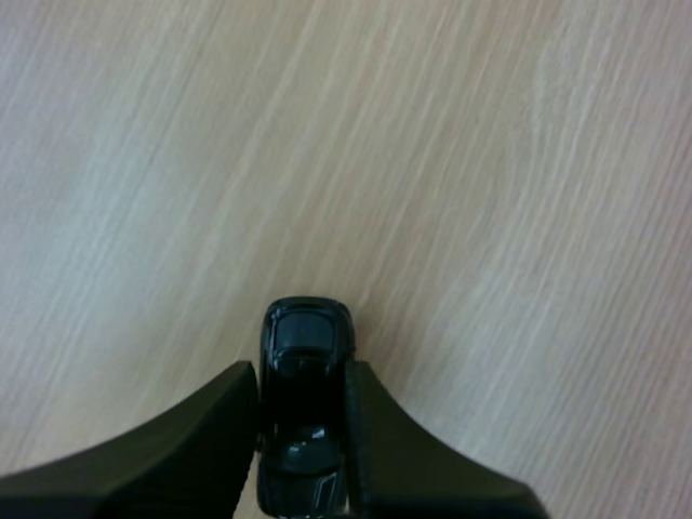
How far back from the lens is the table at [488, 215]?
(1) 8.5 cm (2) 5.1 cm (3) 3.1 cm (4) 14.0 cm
(4)
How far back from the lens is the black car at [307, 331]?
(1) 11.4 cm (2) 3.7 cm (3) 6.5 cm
(1)
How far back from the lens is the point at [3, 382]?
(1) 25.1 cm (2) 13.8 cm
(2)
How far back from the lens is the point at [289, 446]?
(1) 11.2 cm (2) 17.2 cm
(1)
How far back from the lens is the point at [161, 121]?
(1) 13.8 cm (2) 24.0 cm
(1)
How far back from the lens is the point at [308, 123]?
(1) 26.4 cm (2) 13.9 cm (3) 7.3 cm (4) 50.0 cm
(2)
